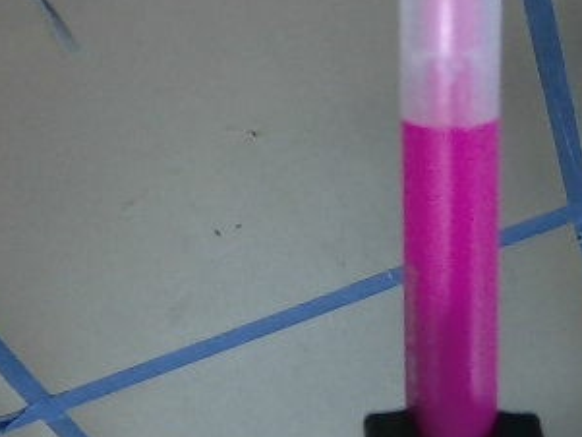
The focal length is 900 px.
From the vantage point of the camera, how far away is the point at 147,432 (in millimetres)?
418

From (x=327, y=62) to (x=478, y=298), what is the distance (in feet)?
0.589

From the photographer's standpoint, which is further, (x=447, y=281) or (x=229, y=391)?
(x=229, y=391)

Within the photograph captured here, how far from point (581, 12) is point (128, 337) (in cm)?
21.9

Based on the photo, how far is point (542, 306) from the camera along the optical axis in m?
0.403

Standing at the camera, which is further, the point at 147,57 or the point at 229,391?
the point at 229,391

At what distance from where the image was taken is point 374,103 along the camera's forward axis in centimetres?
32.0

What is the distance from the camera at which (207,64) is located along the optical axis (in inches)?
11.85

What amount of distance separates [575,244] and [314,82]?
0.146 metres

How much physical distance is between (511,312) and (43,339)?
0.198 meters

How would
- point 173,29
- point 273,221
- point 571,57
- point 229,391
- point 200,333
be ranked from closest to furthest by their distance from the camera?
point 173,29, point 571,57, point 273,221, point 200,333, point 229,391

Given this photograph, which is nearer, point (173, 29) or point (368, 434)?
point (368, 434)

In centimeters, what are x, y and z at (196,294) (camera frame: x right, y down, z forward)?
(-3.7, 3.0, 36.8)

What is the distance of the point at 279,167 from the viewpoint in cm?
33.2

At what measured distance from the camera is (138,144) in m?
0.318

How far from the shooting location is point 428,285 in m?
0.142

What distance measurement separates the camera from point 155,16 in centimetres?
28.8

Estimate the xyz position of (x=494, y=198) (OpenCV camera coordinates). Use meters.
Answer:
(0.032, -0.003, 0.140)

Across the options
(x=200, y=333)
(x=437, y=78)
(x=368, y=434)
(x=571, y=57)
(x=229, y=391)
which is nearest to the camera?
(x=437, y=78)

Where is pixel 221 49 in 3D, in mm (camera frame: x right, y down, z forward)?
(-23, -56, 298)

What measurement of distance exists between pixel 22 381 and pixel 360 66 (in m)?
0.193

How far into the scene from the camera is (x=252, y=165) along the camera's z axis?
330 mm

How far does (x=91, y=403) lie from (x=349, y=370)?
11.1 cm
